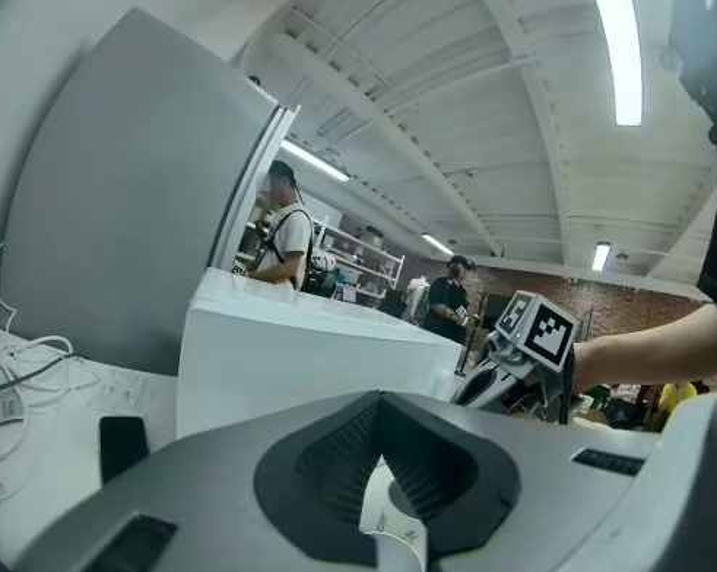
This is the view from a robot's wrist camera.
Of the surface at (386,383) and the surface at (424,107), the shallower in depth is the surface at (386,383).
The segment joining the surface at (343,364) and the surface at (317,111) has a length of 3.05 metres.
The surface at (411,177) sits 3.07 metres from the camera.
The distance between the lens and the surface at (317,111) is 2.27 metres.
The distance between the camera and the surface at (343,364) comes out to 0.26 metres.
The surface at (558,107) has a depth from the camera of 1.06 metres.
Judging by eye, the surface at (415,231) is 4.24 metres from the camera.
